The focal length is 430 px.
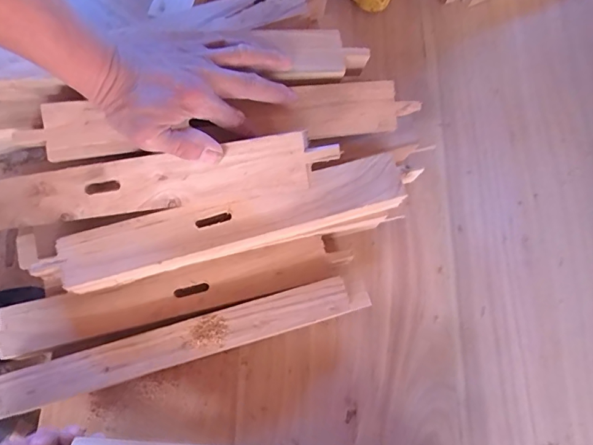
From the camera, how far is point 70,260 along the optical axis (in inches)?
15.62

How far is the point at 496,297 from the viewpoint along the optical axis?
51.2 cm

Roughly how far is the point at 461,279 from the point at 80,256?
0.417 metres

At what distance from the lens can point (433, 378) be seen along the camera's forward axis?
47.8 cm

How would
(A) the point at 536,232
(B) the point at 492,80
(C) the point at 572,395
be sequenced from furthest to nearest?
(B) the point at 492,80 → (A) the point at 536,232 → (C) the point at 572,395

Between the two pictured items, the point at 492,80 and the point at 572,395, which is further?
the point at 492,80

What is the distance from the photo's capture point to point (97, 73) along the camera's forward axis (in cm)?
33.7

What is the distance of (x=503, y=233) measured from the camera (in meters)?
0.544

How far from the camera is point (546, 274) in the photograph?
530 millimetres

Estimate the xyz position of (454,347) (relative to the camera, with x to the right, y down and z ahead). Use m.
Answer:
(0.174, 0.139, 0.491)

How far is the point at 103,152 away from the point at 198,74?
11.6cm

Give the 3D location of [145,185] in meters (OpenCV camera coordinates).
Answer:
(-0.142, -0.035, 0.397)

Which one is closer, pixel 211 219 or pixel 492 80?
pixel 211 219

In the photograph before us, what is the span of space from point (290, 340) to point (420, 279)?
169 mm

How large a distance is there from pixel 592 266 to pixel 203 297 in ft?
1.491

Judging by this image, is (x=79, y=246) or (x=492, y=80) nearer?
(x=79, y=246)

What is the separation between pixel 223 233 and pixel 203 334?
3.96 inches

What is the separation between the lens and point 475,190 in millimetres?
562

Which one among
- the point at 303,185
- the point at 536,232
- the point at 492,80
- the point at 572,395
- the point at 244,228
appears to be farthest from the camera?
the point at 492,80

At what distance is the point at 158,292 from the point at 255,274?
0.103 m

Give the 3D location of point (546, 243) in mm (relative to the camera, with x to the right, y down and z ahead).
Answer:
(302, 25, 543)

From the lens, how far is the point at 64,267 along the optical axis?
1.295 feet

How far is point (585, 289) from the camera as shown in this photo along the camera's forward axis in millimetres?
520
